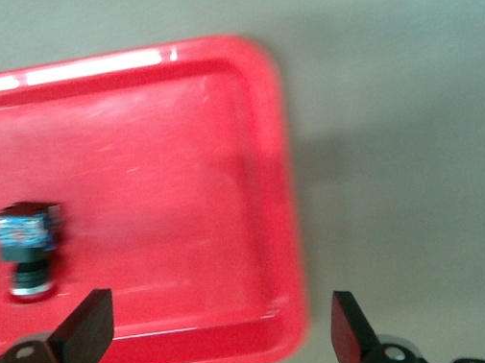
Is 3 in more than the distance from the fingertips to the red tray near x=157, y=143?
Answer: No.
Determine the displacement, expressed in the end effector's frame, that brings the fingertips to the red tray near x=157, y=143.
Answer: Left 2.3 in; up 2.9 in; forward 4.9 in.
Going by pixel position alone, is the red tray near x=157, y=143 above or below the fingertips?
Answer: Above.
